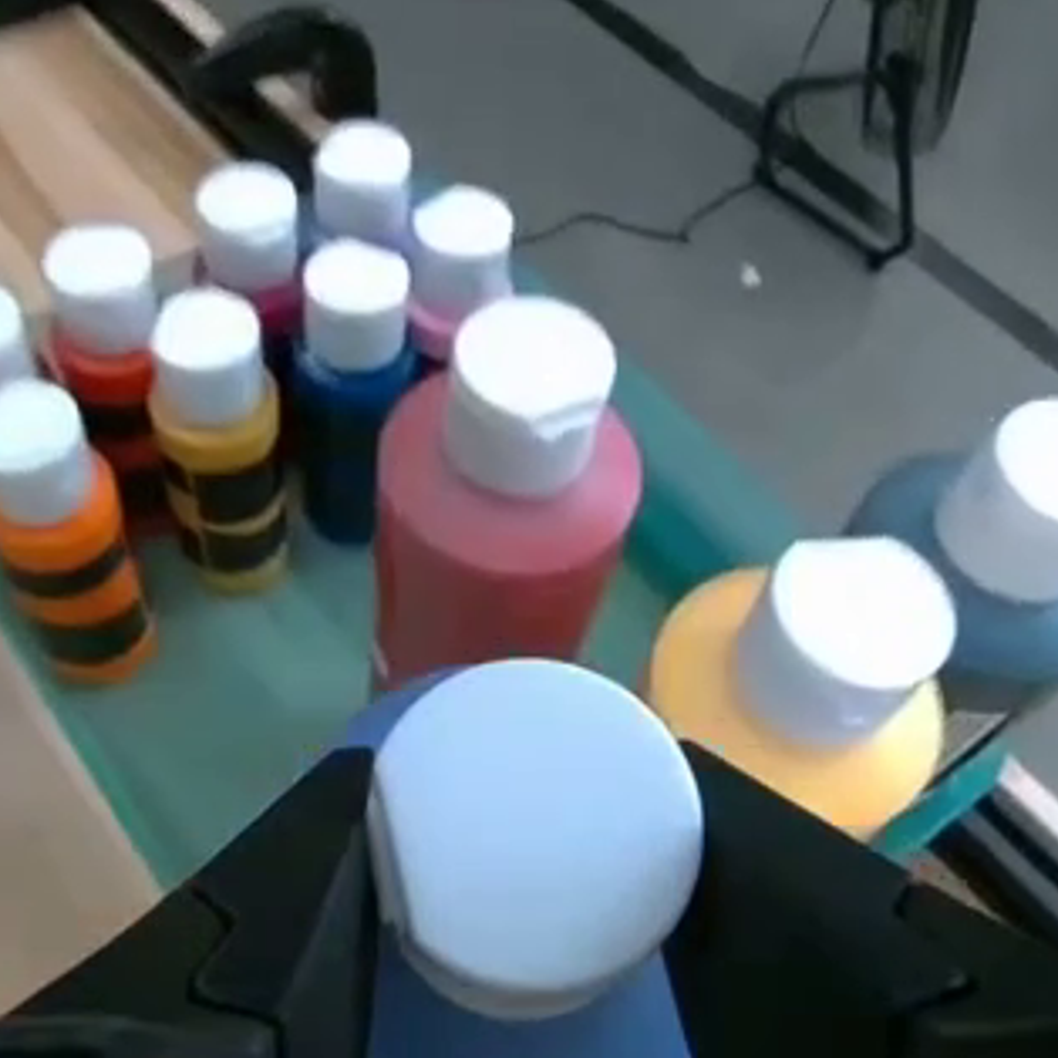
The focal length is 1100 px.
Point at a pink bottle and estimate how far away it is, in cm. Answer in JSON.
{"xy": [510, 459], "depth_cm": 18.2}
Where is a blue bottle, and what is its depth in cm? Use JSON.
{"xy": [1019, 513], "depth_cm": 17.4}
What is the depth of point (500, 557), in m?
0.19
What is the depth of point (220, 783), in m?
0.31
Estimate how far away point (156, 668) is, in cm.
32.7
